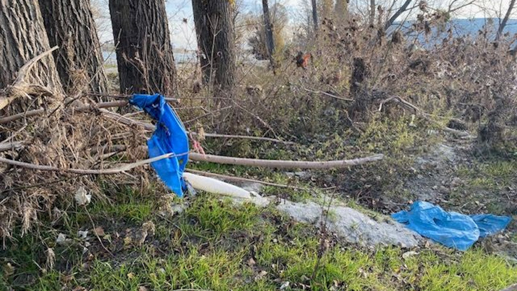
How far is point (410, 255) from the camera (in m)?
3.03
